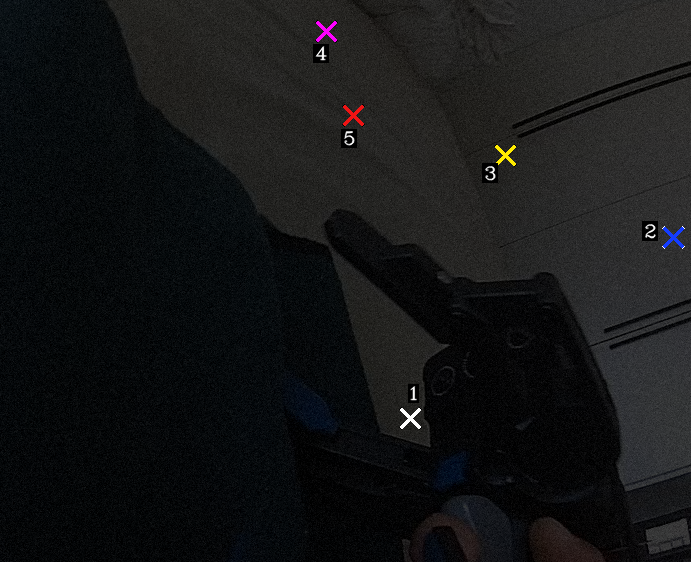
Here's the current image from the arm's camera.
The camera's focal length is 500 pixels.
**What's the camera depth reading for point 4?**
27.1 inches

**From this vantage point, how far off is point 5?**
22.6 inches

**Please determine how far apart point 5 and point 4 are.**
8.6 inches

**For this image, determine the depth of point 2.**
60.1 inches

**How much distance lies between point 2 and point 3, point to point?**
30.3 inches

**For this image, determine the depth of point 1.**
13.7 inches

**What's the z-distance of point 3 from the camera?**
78.7 inches

